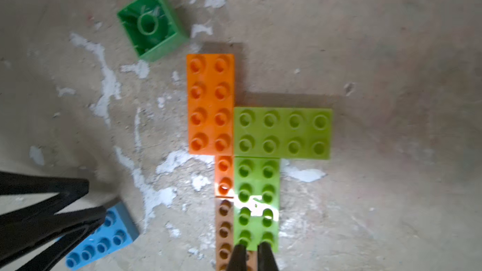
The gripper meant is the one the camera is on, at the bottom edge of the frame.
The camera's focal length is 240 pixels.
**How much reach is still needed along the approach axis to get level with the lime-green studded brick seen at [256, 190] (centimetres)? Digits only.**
6.3

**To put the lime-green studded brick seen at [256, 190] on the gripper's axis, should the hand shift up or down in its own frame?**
down

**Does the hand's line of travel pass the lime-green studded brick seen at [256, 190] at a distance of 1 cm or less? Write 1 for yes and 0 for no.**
0

